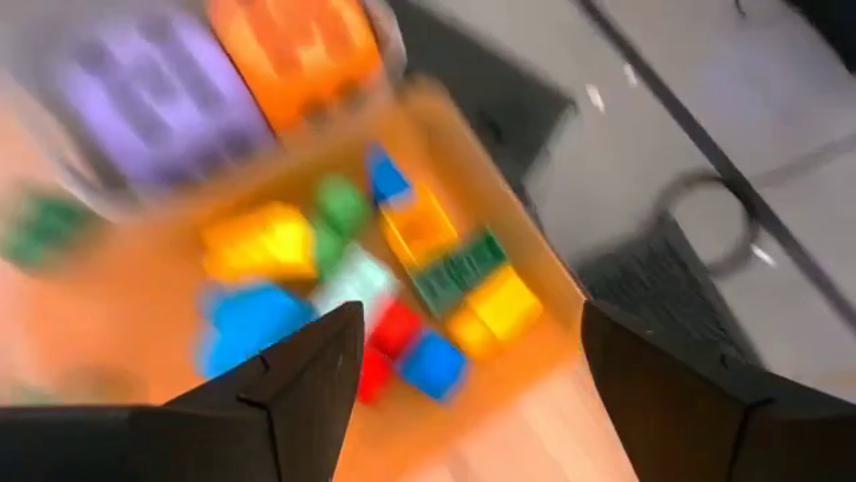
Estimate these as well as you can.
the green block at 340,200 width across: 3.7 cm
width (the small blue block at 432,368): 3.2 cm
est. distance the small blue block at 432,368 to the red block at 393,336: 3.3 cm
